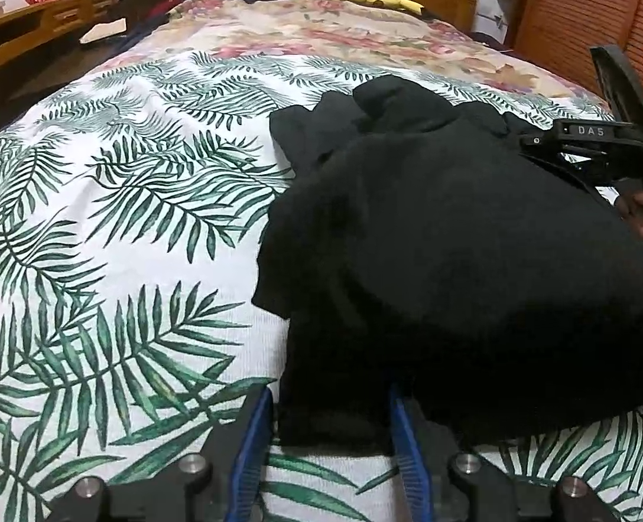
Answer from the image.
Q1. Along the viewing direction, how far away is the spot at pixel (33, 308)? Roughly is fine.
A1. 14 centimeters

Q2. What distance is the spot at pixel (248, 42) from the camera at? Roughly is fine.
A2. 75 centimeters

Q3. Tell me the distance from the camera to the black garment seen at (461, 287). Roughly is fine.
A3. 11 centimeters

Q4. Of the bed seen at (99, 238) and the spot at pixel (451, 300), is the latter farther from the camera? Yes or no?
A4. No

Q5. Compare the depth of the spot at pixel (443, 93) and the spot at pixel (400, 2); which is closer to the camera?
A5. The spot at pixel (443, 93)

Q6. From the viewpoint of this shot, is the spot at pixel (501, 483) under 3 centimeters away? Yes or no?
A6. No

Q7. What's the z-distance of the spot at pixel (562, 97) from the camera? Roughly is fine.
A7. 69 centimeters

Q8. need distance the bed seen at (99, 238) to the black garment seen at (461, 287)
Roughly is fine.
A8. 20 centimeters

